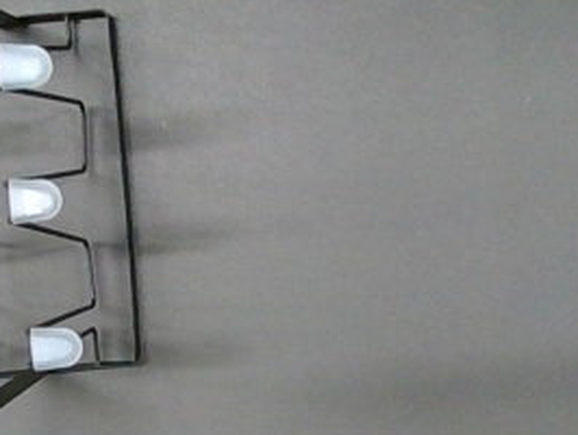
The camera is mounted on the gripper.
Pixel (520, 279) and pixel (33, 322): distance?
A) 55 centimeters B) 94 centimeters C) 32 centimeters
Answer: C
Need depth of pixel (520, 279) from the camera.
A) 54 centimeters B) 208 centimeters C) 106 centimeters D) 28 centimeters
Answer: A
Estimate depth: pixel (550, 266).
A) 20 centimeters B) 54 centimeters C) 33 centimeters
Answer: B
Could you estimate how far pixel (33, 322) is from the camera?
A) 126 centimeters B) 55 centimeters C) 191 centimeters D) 84 centimeters
Answer: B
Distance, pixel (153, 14) to pixel (566, 233)?
A) 29 centimeters B) 49 centimeters
Answer: A
If I'm looking through this camera, how far away is pixel (566, 233)?
A) 178 centimeters B) 98 centimeters C) 322 centimeters D) 54 centimeters
Answer: D
Estimate the real-world distance between pixel (494, 318) and pixel (313, 133).
A) 17 centimeters B) 4 centimeters C) 8 centimeters
Answer: A
Where along the depth axis is pixel (494, 318), counting from the camera?
A) 54 centimeters B) 154 centimeters C) 91 centimeters
Answer: A
